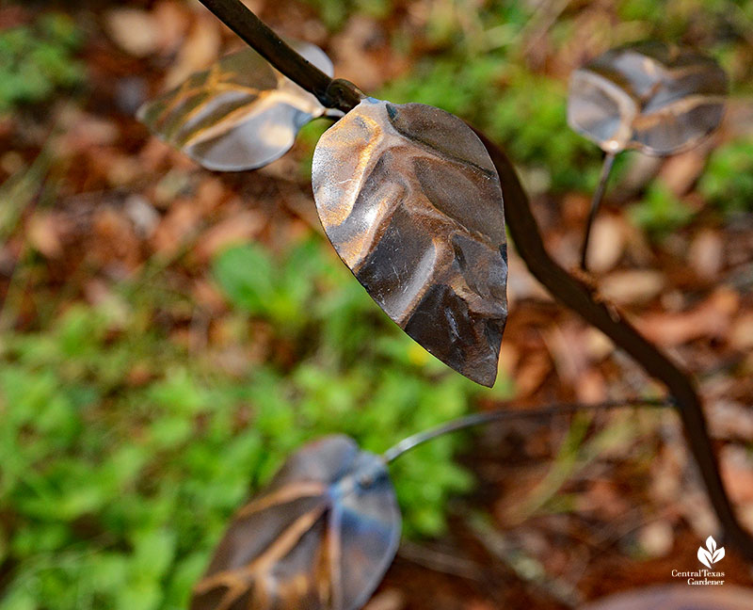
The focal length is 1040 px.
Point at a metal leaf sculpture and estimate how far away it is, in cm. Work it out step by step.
Location: (420, 225)
Opposite edges: (363, 101), (493, 383)
Size in pixels = √((493 - 363)² + (383 - 101)²) = 311 px
Actual size ≈ 8.4 cm
Distance from the camera = focal length · actual size / size in pixels = 1040 · 8.4 / 311 = 28.1 cm
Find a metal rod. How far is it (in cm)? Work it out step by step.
Location: (512, 415)
Opposite edges: (382, 455), (670, 398)
Size in pixels = √((670 - 382)² + (455 - 398)²) = 294 px
Actual size ≈ 10.7 cm
Distance from the camera = focal length · actual size / size in pixels = 1040 · 10.7 / 294 = 37.9 cm
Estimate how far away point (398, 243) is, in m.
0.28
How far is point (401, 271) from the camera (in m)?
0.28
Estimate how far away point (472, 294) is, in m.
0.28
